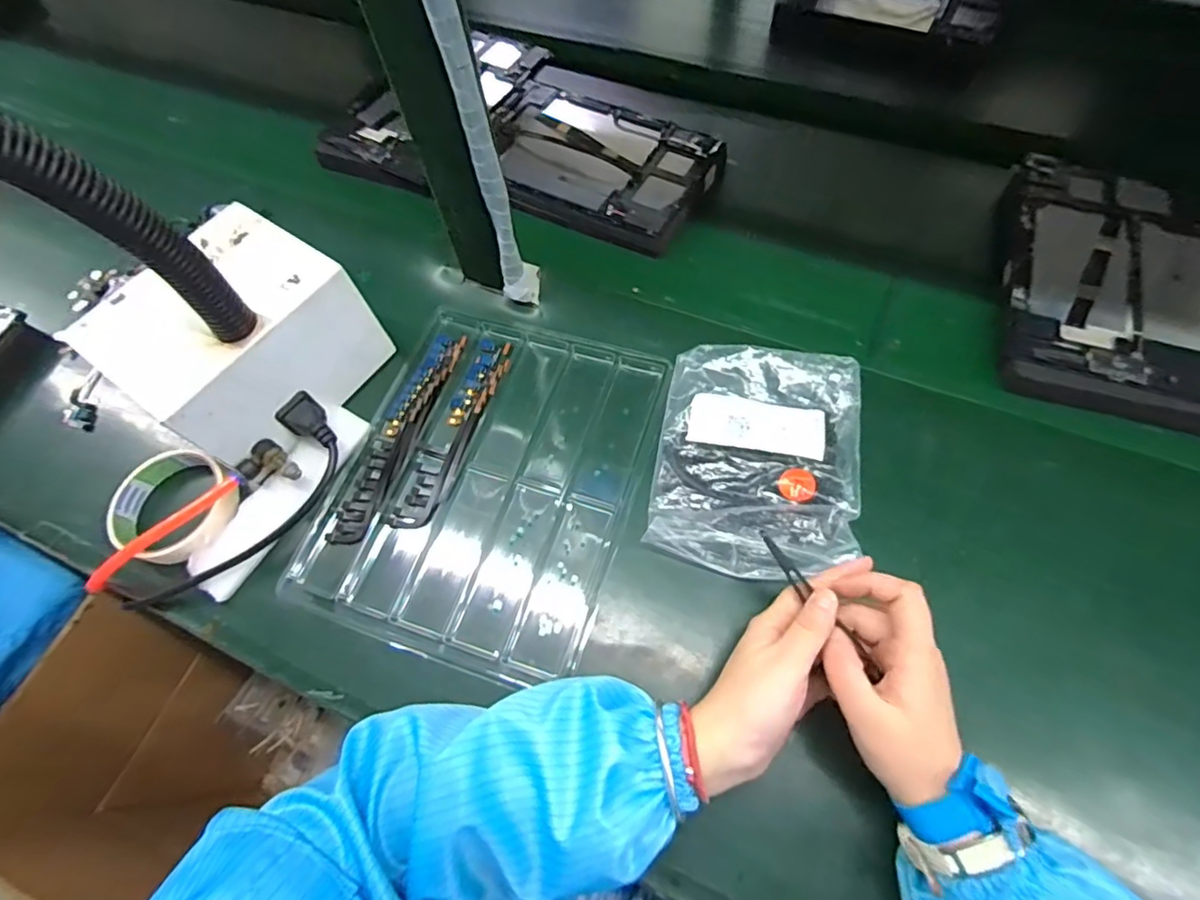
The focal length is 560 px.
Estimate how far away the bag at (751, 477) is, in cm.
40.8
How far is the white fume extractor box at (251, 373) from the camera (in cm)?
43.2
